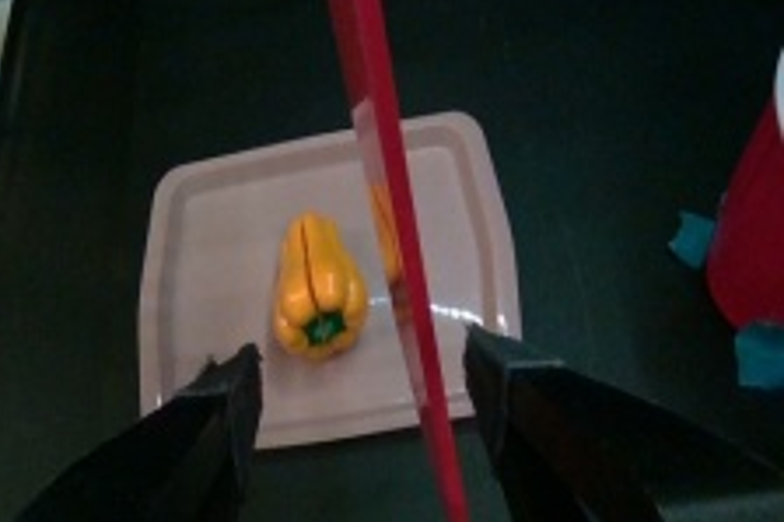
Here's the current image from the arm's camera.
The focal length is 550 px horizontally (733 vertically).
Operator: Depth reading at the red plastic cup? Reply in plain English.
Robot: The red plastic cup is at a depth of 27.0 cm.
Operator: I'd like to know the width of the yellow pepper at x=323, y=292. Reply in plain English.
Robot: A gripper closing on the yellow pepper at x=323, y=292 needs an opening of about 4.8 cm.
